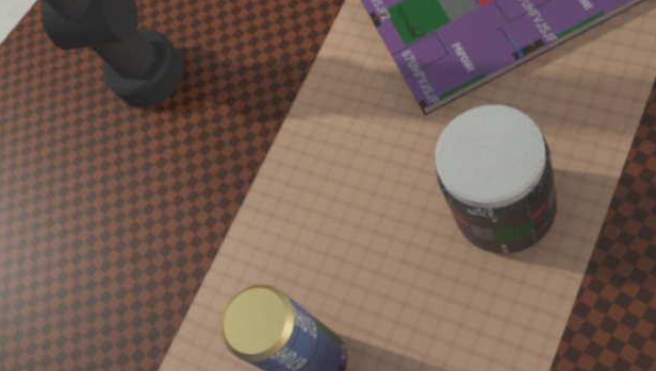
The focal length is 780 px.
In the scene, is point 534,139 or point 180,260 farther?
point 180,260

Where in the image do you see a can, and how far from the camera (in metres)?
(283, 339), 0.514 metres

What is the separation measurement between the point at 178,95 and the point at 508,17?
1.106 feet

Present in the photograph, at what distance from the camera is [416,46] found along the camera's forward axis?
0.720 m

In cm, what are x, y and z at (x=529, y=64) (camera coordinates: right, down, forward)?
(17.9, -10.8, 68.9)

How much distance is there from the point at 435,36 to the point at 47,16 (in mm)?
351

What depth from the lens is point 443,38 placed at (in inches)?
28.12

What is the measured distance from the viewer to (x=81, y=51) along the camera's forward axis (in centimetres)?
87.0

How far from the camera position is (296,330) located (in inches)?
20.62

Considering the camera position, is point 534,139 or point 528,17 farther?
point 528,17

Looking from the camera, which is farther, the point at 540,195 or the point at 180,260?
the point at 180,260

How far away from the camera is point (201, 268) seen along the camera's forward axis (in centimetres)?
70.9

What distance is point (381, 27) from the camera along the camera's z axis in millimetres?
741

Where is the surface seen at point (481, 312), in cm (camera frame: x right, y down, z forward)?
(12.2, 10.0, 61.3)

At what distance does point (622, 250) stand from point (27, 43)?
0.684 metres

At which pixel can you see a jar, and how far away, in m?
(497, 179), 0.538 m

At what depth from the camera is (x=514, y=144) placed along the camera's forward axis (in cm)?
54.5

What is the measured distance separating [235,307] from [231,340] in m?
0.023

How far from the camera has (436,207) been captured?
662 mm
